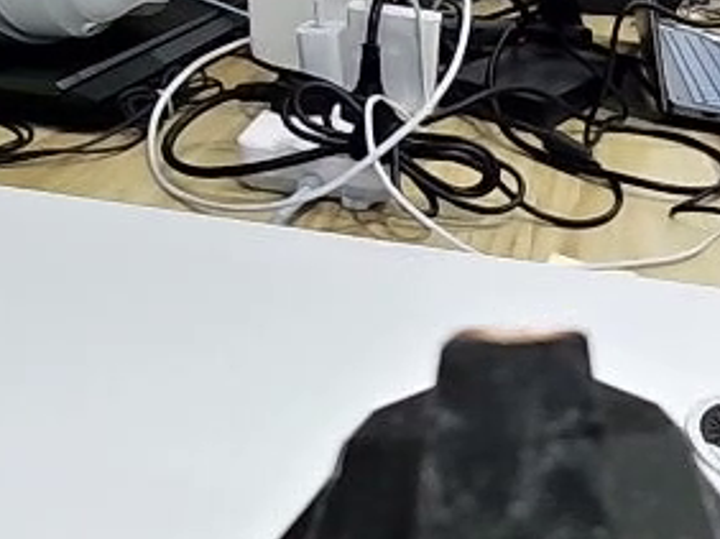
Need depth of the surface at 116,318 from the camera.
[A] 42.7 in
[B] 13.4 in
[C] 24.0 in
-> [B] 13.4 in
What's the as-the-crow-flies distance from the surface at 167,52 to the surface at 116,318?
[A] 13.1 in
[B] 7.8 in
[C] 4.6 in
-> [A] 13.1 in
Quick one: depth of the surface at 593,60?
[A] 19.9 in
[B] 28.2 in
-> [B] 28.2 in
